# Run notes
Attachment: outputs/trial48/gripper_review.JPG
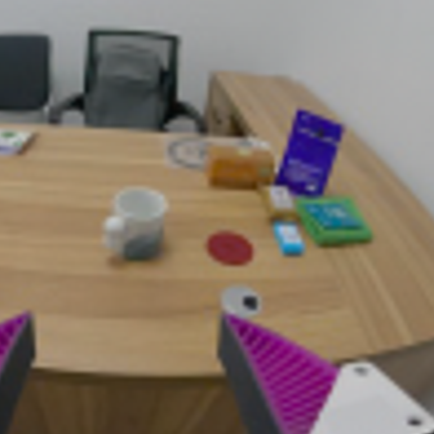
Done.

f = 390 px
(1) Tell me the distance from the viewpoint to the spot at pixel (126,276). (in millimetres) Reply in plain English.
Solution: About 616 millimetres.
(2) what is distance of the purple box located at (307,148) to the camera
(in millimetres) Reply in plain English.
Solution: I'd say 889 millimetres.
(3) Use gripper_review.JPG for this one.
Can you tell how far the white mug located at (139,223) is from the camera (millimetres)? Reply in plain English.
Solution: Close to 609 millimetres.
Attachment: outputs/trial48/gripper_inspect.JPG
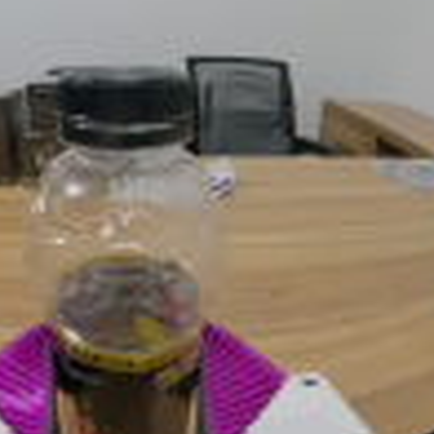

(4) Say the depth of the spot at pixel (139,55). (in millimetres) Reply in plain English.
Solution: Maybe 1586 millimetres.
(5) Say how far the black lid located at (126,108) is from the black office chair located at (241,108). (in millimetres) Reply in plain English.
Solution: They're about 1290 millimetres apart.
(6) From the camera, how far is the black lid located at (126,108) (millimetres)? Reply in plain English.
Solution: Roughly 87 millimetres from the viewpoint.
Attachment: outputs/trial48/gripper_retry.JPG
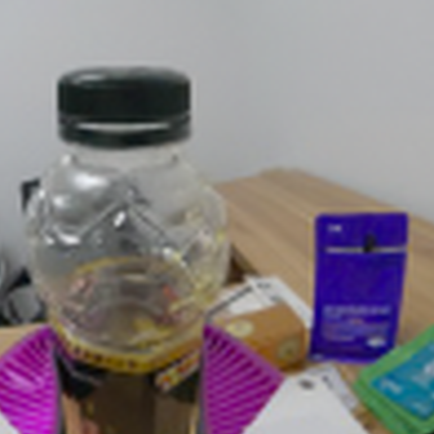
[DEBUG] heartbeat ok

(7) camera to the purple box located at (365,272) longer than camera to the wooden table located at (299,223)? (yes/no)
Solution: no
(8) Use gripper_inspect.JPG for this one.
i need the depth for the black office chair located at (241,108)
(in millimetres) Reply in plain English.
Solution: The black office chair located at (241,108) sits about 1324 millimetres away.
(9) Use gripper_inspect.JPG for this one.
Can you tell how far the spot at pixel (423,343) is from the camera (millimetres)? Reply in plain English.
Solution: Somewhere near 323 millimetres.
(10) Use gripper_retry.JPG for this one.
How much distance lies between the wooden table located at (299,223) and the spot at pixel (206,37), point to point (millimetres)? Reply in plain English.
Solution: They're about 1089 millimetres apart.
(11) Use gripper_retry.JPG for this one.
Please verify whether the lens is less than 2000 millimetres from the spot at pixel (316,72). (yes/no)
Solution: yes
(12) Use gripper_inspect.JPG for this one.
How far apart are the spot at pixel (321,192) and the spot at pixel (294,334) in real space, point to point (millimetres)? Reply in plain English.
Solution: Roughly 353 millimetres in a straight line.
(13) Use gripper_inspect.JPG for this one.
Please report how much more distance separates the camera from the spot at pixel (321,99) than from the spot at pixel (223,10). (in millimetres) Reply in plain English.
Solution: Approximately 299 millimetres.
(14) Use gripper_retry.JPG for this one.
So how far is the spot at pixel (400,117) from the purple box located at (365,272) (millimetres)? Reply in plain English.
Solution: About 629 millimetres apart.
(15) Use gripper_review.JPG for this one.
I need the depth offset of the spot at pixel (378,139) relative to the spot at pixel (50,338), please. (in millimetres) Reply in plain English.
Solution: 822 millimetres more distance.
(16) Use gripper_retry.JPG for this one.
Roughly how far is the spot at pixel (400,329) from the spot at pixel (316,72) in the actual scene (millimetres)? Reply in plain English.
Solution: Straight line: 953 millimetres.
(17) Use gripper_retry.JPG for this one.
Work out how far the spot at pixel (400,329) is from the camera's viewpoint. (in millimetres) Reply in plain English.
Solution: The depth is 512 millimetres.
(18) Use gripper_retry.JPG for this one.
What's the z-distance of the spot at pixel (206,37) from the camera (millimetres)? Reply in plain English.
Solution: About 1645 millimetres.
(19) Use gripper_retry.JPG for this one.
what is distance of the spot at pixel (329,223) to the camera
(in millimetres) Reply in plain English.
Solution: 460 millimetres or so.
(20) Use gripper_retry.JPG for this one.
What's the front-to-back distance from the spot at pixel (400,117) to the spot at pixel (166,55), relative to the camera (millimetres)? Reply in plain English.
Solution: About 695 millimetres.
